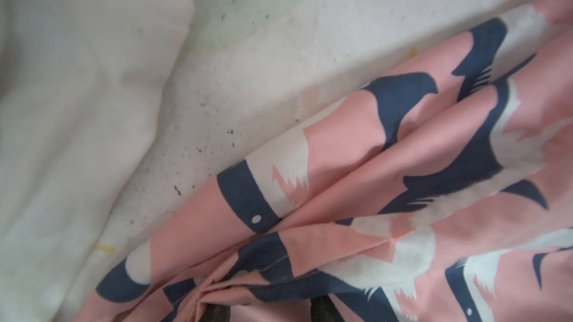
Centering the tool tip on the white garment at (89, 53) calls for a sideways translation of 6.3 cm left.
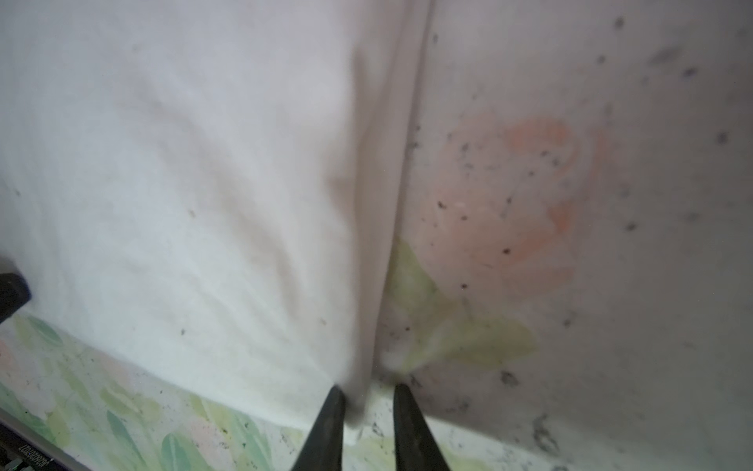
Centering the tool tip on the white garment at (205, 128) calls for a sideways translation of 4.3 cm left.
